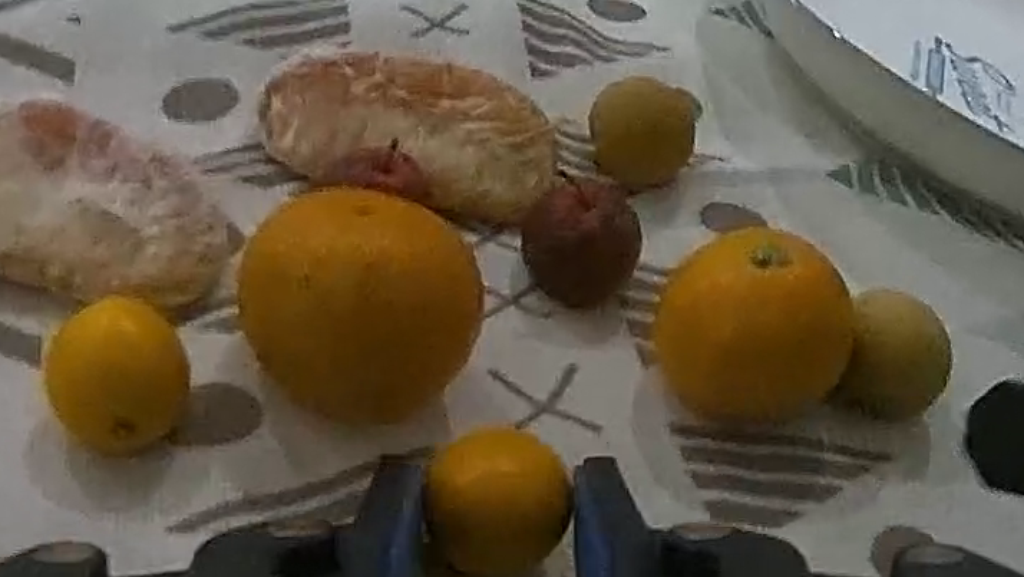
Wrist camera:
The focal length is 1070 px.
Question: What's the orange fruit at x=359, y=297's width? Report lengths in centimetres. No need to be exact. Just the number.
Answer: 4

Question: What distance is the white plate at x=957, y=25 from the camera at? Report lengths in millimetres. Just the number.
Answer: 369

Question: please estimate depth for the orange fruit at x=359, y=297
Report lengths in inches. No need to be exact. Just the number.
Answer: 7

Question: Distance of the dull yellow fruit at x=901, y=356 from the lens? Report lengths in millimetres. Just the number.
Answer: 206

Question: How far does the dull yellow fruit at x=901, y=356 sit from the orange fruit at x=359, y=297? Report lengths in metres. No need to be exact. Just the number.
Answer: 0.11

